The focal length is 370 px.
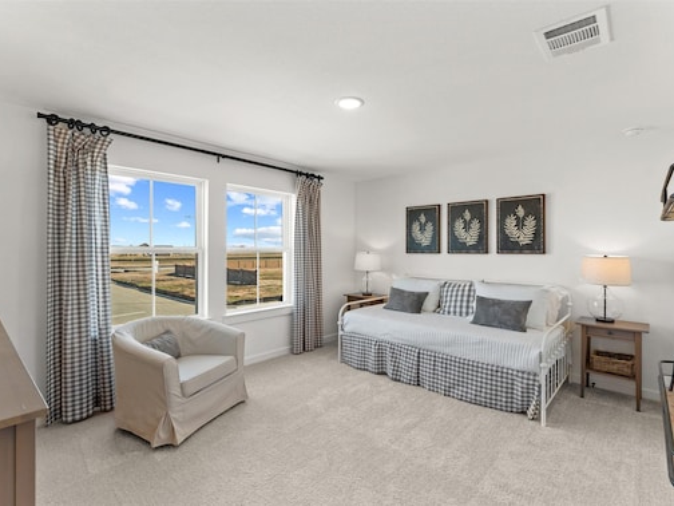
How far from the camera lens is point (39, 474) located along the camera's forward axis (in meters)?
2.21

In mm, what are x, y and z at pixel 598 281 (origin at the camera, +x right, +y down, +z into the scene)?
(2256, 248, 3073)

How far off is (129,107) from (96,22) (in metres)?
1.15

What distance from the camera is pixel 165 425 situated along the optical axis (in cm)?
249

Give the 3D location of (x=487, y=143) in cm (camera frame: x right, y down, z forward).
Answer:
(150, -108, 358)

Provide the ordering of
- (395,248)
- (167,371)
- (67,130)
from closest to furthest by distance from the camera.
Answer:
(167,371)
(67,130)
(395,248)

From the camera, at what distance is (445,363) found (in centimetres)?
336

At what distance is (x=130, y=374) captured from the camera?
2620mm

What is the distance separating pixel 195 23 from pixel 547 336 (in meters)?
3.13

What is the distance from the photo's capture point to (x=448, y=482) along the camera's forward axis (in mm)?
2095

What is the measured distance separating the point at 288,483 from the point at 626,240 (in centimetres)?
350

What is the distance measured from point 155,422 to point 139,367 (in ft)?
1.25

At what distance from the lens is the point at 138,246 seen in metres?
3.50

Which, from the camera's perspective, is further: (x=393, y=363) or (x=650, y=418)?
(x=393, y=363)

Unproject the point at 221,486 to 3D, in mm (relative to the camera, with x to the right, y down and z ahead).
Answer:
(-644, 1310, 2085)

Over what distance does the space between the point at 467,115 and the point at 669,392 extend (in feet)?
7.41

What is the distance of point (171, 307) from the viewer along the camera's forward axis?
3.74 m

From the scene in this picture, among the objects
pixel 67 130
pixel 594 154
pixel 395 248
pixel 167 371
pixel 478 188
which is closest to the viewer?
pixel 167 371

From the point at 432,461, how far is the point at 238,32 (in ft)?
8.77

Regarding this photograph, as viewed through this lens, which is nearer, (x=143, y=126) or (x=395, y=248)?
(x=143, y=126)

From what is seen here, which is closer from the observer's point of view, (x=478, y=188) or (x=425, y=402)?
(x=425, y=402)

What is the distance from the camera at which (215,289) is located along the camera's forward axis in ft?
12.9

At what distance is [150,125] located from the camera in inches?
127
